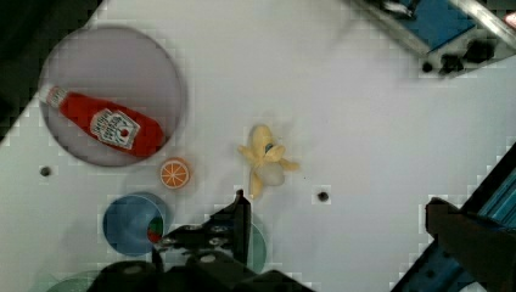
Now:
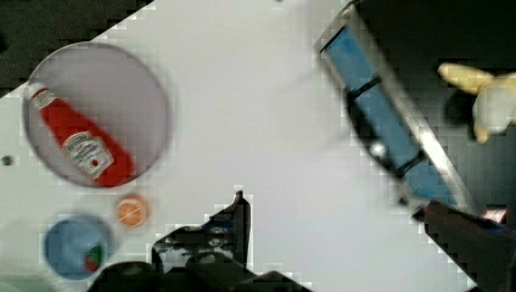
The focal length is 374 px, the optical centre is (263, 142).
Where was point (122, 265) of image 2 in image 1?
on the gripper
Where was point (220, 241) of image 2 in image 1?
on the gripper
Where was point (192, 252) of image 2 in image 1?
on the gripper
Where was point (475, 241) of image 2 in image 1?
on the gripper
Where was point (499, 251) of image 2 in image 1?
on the gripper
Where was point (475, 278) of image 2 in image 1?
on the gripper
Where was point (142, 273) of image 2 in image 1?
on the gripper
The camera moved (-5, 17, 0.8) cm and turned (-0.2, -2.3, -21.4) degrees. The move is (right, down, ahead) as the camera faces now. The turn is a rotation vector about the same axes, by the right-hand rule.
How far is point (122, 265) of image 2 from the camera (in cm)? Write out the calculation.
Same point in image 1: it moves with the camera, so can't triangulate
Depth by eye ≈ 9.8 cm
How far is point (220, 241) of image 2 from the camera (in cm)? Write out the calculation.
Same point in image 1: it moves with the camera, so can't triangulate
Depth by eye ≈ 12.3 cm
